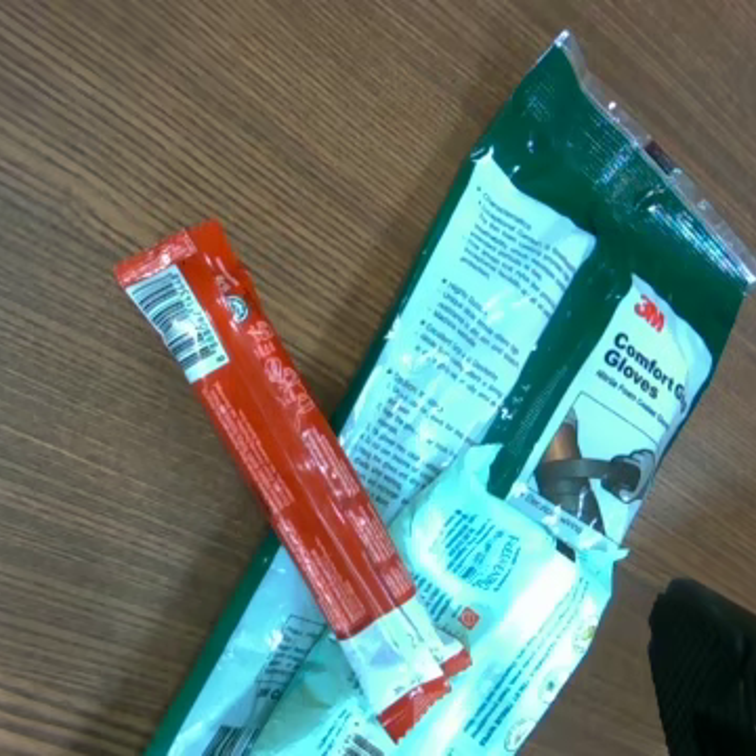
[INFO] the red stick packet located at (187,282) in-plane TCP correction: Left: 32 mm, up: 12 mm.
[INFO] jaw tip to the green plastic glove pack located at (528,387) distance: 158 mm.
[INFO] forward reach from the gripper tips to the red stick packet: 113 mm.
